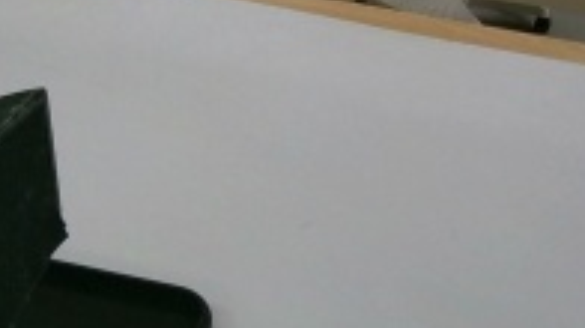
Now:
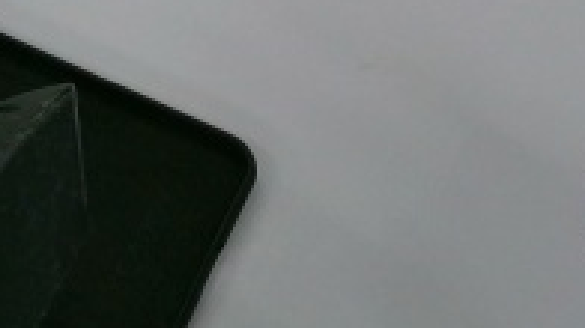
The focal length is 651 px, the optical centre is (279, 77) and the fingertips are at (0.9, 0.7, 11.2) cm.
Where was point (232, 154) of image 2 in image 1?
[184, 307]
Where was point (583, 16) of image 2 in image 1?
[498, 164]
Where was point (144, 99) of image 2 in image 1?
[94, 271]
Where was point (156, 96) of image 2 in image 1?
[106, 268]
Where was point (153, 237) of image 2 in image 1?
out of view
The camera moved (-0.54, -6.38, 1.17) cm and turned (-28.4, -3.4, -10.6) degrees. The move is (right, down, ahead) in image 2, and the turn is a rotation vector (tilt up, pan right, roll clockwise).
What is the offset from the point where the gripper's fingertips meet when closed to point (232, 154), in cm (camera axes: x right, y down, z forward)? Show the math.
Same point in image 1: (184, 307)
Lens distortion: small
Corrected for the turn = (184, 307) rotated by (28.4, 3.4, 10.6) degrees = (217, -41)
Disparity in y = -41 - 154 = -195 px
Pixels from centre = -41 - 77 = -118 px
Depth = (focal length * move down - pixels from centre * move ahead) / disparity = (651 * (-6.38) - (-118) * 1.17) / (-195) = (-4153.38 - (-138.06)) / (-195) = -4015.32 / (-195) = 20.6 cm
Right of the camera = (x - centre x) * depth / focal length = (232 - 279) * 20.6 / 651 = -1.5 cm
Down from the camera = (y - centre y) * depth / focal length = (154 - 77) * 20.6 / 651 = 2.4 cm
From the fingertips = (right, down, depth) - fingertips = (-1.5, 2.4, 20.6) - (0.9, 0.7, 11.2) = (-2.4, 1.7, 9.4) cm
Between the fingers? no
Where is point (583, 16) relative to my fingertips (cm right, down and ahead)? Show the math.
Same point in image 1: (498, 164)
Lens distortion: small
Corrected for the turn = (498, 164) rotated by (28.4, 3.4, 10.6) degrees = (563, -123)
Disparity in y = -123 - 16 = -139 px
Pixels from centre = -123 - 77 = -200 px
Depth = (focal length * move down - pixels from centre * move ahead) / disparity = (651 * (-6.38) - (-200) * 1.17) / (-139) = (-4153.38 - (-234)) / (-139) = -3919.38 / (-139) = 28.2 cm
Right of the camera = (x - centre x) * depth / focal length = (583 - 279) * 28.2 / 651 = 13.2 cm
Down from the camera = (y - centre y) * depth / focal length = (16 - 77) * 28.2 / 651 = -2.6 cm
From the fingertips = (right, down, depth) - fingertips = (13.2, -2.6, 28.2) - (0.9, 0.7, 11.2) = (12.3, -3.3, 17.0) cm
Between the fingers? no
